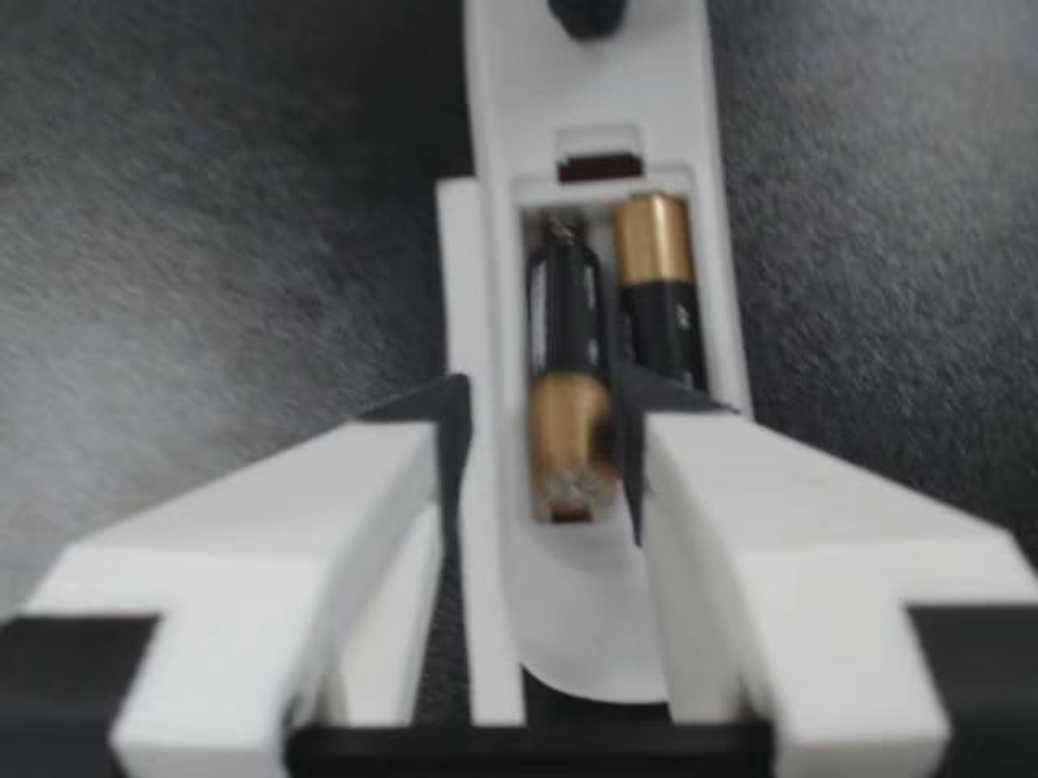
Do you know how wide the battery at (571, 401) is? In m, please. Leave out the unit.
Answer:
0.013
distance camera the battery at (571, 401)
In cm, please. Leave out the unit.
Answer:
16.8
